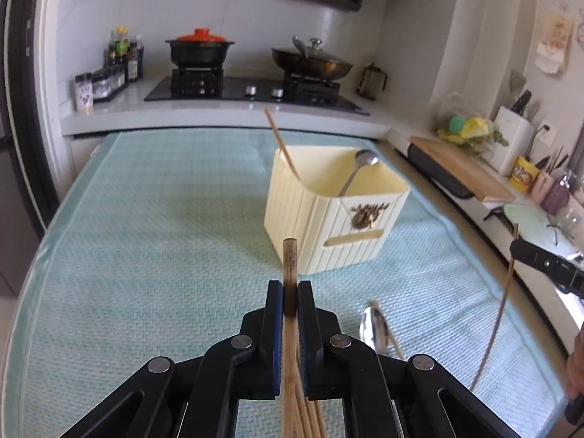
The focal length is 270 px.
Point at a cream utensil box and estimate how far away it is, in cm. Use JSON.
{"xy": [336, 232], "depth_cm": 30.8}
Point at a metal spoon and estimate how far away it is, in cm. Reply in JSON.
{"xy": [365, 157], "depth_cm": 37.8}
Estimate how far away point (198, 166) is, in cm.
51.3
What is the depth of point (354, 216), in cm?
29.9
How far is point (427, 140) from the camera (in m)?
0.72
